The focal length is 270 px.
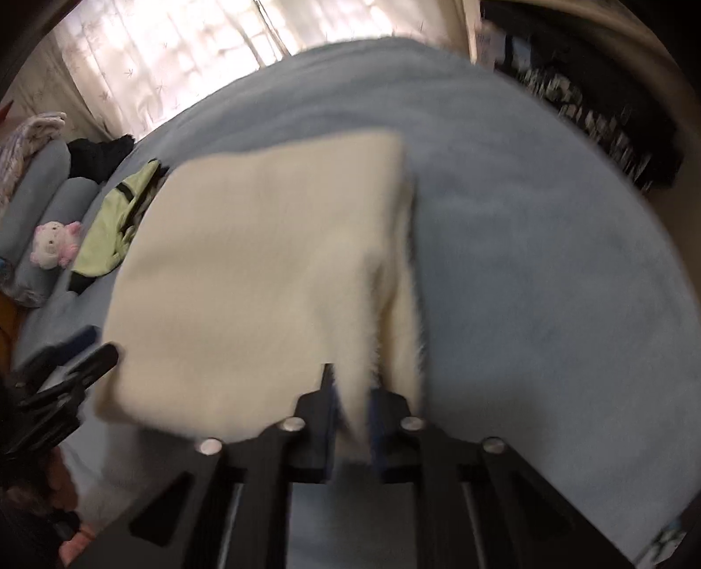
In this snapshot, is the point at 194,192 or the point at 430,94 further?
the point at 430,94

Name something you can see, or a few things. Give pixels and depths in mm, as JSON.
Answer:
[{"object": "garment", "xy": [261, 271], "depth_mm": 161}]

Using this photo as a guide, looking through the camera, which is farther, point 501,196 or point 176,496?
point 501,196

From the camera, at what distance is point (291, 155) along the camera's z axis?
0.217 m

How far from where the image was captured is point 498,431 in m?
0.123

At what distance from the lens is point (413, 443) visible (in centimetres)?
6.8

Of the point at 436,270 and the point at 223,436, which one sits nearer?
the point at 223,436

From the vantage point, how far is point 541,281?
0.162 meters

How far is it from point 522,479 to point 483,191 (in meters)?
0.239

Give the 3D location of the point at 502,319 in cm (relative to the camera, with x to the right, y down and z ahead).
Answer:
(10.0, 2.2, 15.8)

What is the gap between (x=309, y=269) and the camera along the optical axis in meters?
0.150

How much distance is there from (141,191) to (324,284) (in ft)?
1.754

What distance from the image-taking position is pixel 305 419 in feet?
0.262

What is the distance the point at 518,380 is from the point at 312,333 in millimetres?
126

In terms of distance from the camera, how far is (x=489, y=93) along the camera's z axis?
0.334 metres

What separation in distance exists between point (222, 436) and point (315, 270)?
10.3 centimetres

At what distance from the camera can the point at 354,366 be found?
0.357 feet

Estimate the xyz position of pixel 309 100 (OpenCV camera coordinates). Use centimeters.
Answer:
(-8.0, -37.1, 44.7)
